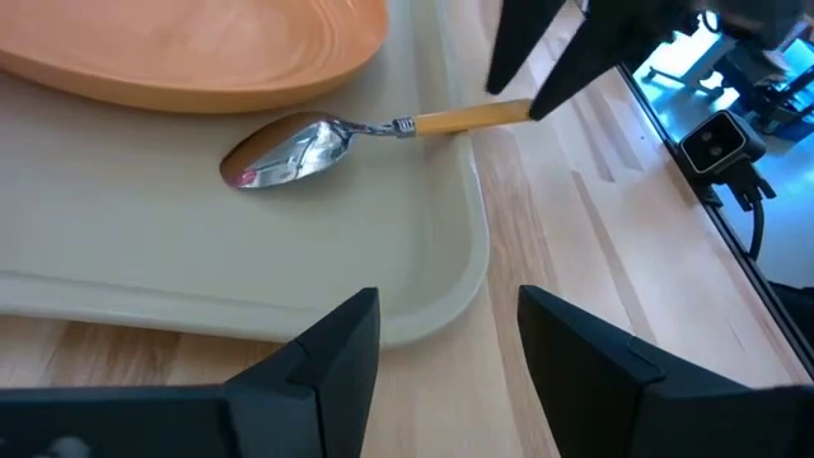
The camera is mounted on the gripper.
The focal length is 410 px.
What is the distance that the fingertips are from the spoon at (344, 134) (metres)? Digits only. 0.124
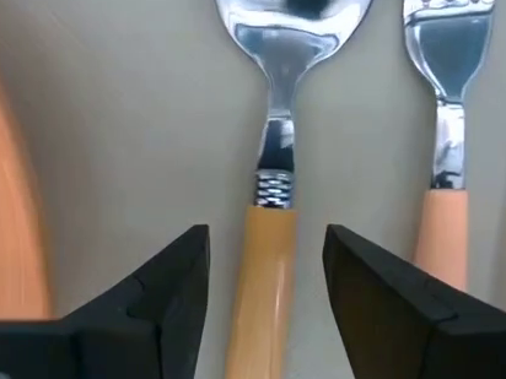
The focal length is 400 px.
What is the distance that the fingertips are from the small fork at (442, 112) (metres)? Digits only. 0.064
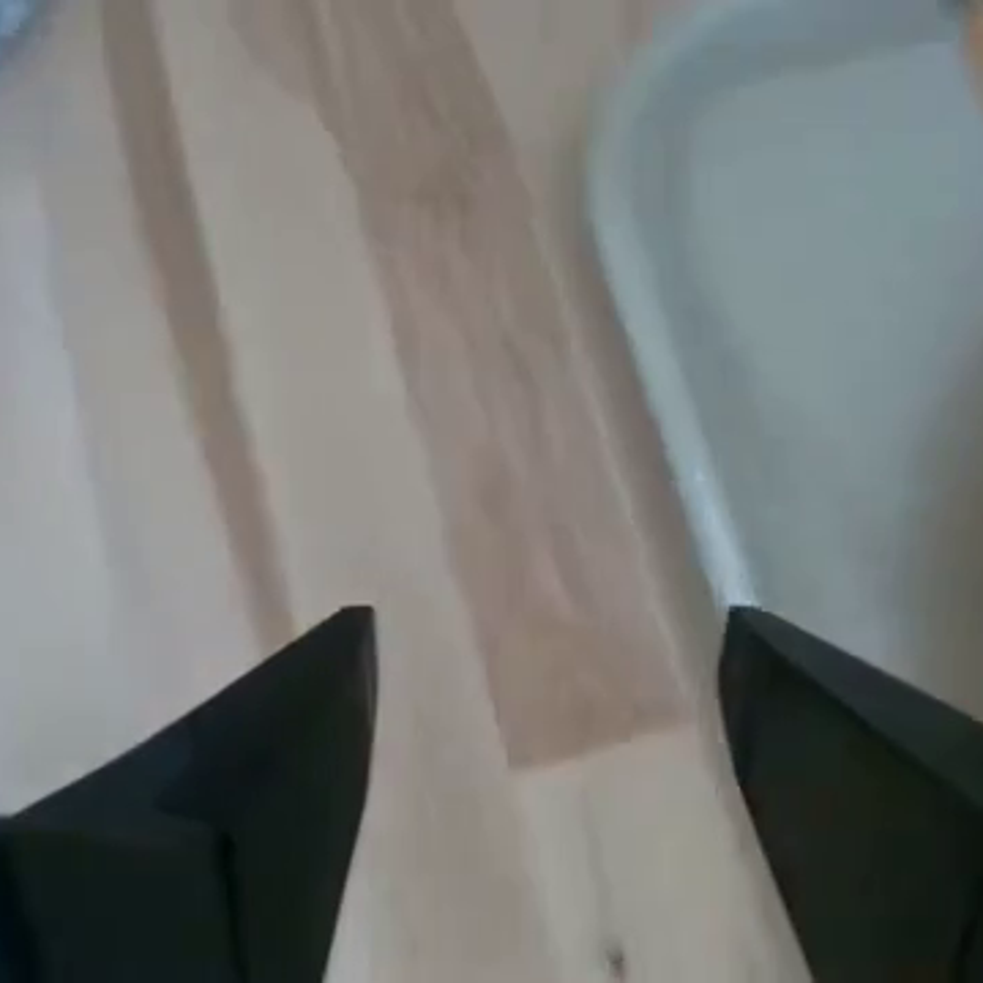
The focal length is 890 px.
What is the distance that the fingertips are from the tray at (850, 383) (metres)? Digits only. 0.158
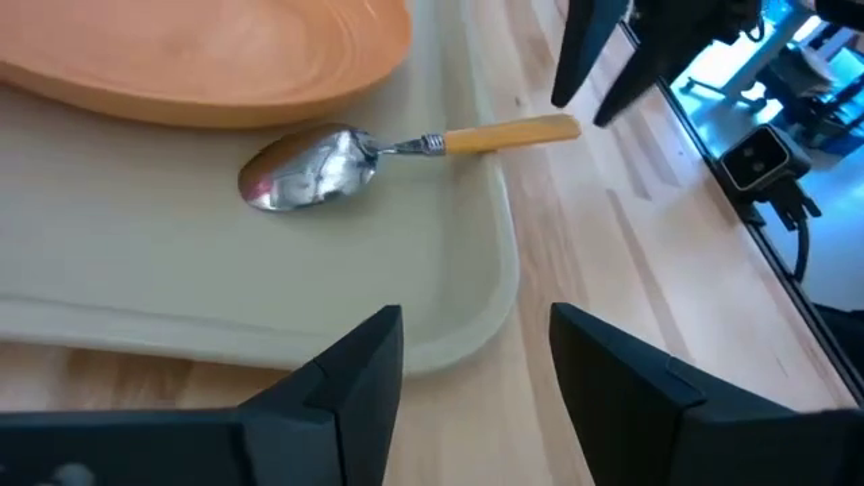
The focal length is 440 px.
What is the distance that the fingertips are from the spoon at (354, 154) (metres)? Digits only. 0.123
